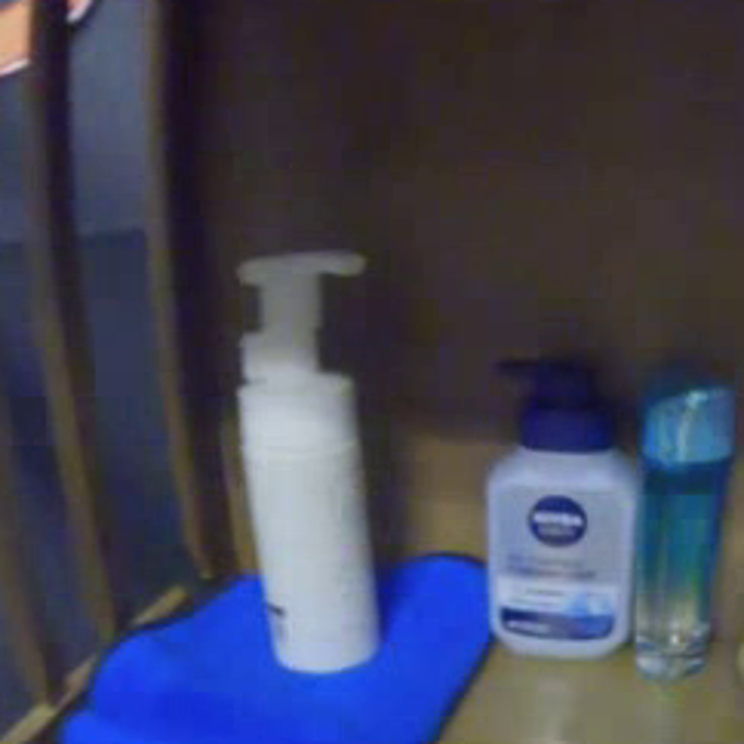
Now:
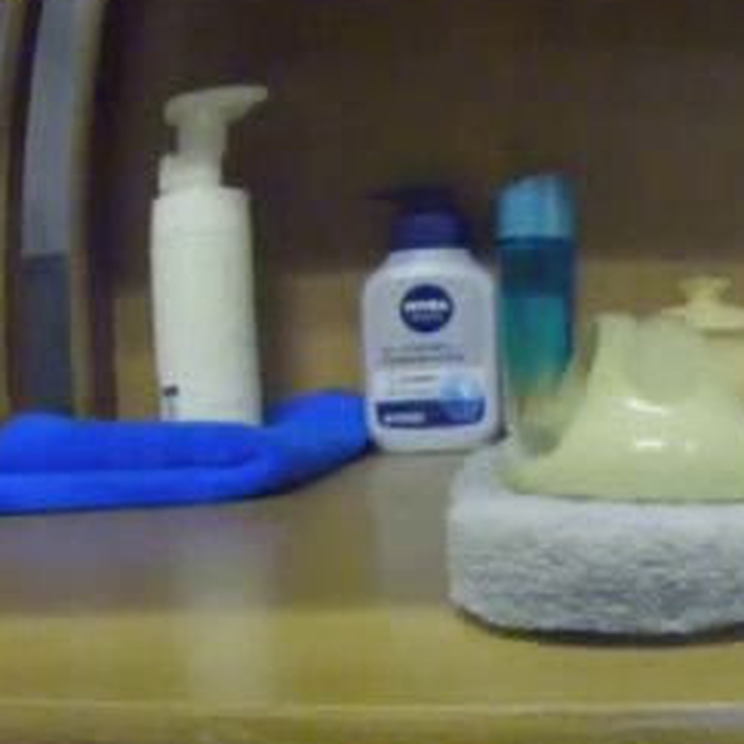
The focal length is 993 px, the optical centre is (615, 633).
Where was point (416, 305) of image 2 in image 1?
[546, 517]
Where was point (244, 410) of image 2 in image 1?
[356, 637]
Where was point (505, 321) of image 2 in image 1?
[645, 538]
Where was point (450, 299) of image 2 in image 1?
[584, 514]
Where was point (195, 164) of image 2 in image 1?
[284, 346]
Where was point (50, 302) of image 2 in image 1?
[141, 447]
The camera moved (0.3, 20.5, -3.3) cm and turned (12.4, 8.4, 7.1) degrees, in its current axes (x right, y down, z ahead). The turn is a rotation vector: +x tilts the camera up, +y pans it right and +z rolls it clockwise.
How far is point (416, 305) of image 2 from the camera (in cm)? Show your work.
Match in image 1: (546, 517)
Lens distortion: too large to triangulate
Estimated depth ≈ 40.9 cm
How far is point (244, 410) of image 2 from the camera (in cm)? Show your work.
Match in image 1: (356, 637)
Lens distortion: too large to triangulate
Estimated depth ≈ 39.0 cm
